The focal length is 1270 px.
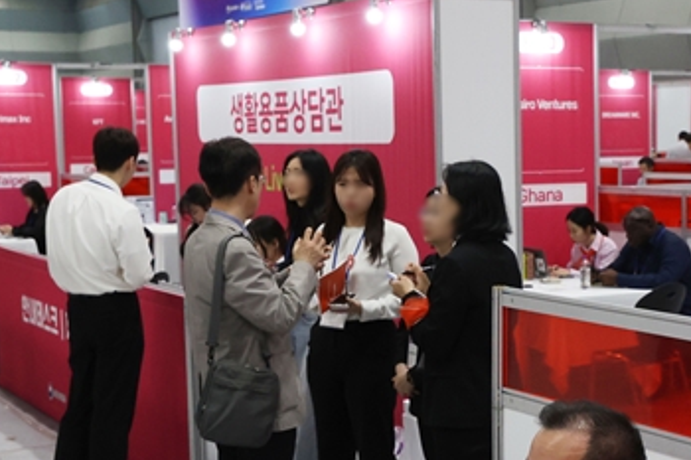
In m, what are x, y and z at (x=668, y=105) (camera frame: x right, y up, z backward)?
(4.22, 1.64, -16.38)

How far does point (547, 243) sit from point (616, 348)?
6253mm

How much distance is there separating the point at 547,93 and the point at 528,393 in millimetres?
6112

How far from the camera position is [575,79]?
30.9 feet

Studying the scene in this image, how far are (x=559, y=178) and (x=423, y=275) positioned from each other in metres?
5.64

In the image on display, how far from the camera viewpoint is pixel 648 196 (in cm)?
931

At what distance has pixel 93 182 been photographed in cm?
508

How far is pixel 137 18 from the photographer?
21.0 metres

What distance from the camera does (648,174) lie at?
1237 centimetres

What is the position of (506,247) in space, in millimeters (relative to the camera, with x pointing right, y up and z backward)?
(484, -53, -3805)

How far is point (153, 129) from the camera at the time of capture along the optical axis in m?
11.9

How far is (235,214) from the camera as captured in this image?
151 inches

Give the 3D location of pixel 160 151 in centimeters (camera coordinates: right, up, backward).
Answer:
(-179, 77, -1291)

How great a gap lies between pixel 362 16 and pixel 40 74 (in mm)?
6920

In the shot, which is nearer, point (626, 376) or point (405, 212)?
point (626, 376)

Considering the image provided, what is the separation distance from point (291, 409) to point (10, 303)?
460 cm

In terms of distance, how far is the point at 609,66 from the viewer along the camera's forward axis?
41.7 ft

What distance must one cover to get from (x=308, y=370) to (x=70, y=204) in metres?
1.22

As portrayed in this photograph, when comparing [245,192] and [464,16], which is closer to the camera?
[245,192]

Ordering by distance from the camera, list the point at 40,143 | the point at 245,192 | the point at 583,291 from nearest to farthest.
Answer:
1. the point at 245,192
2. the point at 583,291
3. the point at 40,143

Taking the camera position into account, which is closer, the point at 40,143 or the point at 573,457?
the point at 573,457

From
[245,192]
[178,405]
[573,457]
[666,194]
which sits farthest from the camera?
[666,194]

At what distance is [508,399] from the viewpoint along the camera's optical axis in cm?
348
